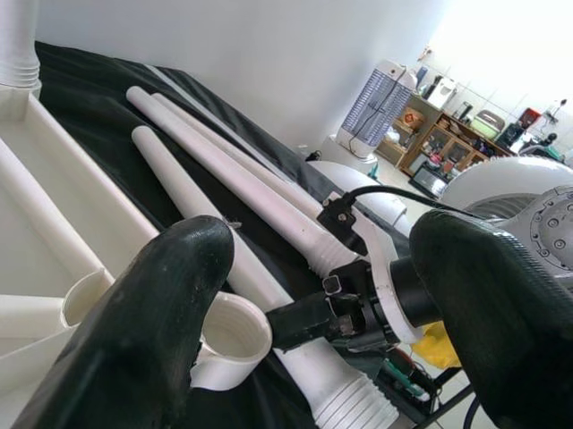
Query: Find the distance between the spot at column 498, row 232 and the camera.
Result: 7.6 cm
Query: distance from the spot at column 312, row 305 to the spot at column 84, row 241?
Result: 14.8 cm
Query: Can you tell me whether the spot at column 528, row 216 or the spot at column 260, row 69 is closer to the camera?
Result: the spot at column 528, row 216
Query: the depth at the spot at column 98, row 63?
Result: 55.2 cm
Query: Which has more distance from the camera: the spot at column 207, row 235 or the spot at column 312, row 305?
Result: the spot at column 312, row 305
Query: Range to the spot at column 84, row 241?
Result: 21.7 cm
